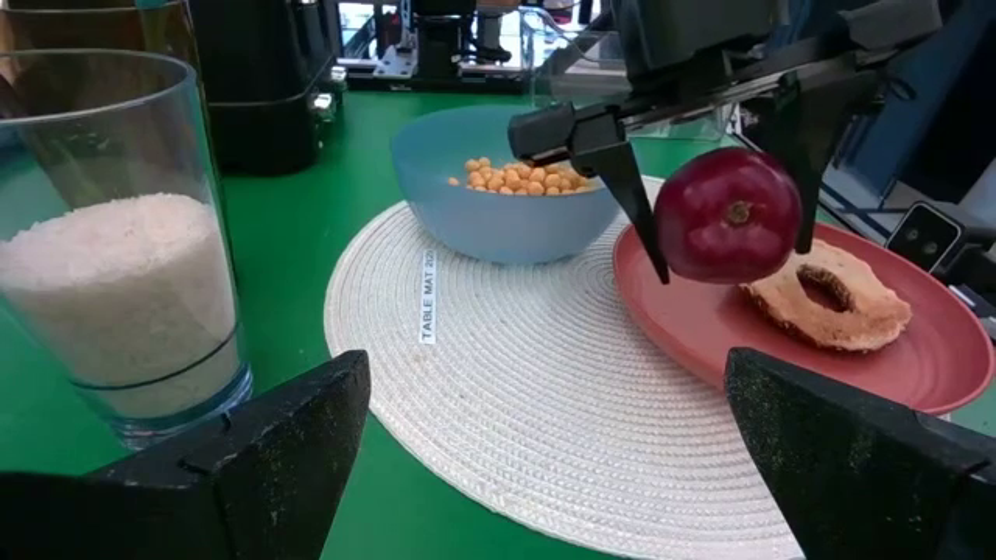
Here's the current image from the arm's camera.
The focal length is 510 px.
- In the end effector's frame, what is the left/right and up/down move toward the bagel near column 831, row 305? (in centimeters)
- right: 19.4 cm / down: 6.3 cm
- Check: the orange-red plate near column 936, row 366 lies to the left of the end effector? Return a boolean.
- false
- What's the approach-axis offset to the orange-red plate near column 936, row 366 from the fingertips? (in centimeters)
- about 13.9 cm
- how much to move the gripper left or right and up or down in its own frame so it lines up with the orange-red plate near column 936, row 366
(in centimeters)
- right: 22.0 cm / down: 7.6 cm
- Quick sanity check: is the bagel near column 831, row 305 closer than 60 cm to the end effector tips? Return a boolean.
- true
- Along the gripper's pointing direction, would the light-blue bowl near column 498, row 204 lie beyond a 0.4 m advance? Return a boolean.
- false
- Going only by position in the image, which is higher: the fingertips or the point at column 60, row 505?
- the fingertips
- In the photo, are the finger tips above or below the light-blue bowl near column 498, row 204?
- below
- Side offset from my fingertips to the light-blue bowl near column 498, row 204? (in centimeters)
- left: 1.3 cm
